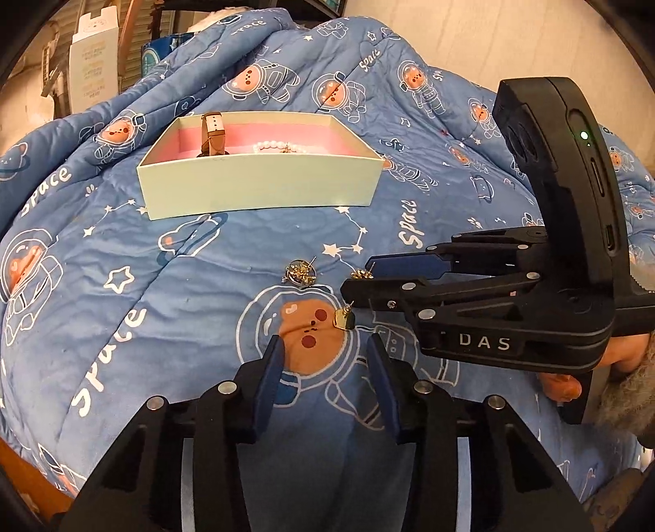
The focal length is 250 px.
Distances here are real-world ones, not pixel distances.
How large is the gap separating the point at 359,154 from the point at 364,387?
20.9cm

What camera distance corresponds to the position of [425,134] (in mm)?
418

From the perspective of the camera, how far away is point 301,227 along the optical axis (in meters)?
0.19

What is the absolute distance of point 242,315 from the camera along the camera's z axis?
0.13 metres

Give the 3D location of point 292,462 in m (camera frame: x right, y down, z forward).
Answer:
(-0.014, 0.076, 0.081)

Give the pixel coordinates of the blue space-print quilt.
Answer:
(122, 287)

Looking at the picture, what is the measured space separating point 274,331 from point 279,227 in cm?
8.6

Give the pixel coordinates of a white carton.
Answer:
(92, 66)

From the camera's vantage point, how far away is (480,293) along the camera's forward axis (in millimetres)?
91

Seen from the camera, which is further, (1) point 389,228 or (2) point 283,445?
(1) point 389,228

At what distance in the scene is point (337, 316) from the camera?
141mm

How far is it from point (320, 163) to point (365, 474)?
0.20m

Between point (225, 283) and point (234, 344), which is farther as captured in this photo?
point (225, 283)

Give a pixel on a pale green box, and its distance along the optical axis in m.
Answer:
[262, 188], 0.181 m

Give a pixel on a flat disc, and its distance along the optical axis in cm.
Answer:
[343, 318], 14.1 cm

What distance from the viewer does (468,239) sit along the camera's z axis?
0.15 meters

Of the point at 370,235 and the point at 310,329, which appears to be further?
the point at 370,235

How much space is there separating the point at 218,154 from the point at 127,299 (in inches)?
6.57

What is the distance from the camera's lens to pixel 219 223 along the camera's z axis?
175mm

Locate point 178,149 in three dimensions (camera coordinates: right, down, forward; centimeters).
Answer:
(-18.1, -15.3, 23.9)

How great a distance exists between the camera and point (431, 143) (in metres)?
0.42
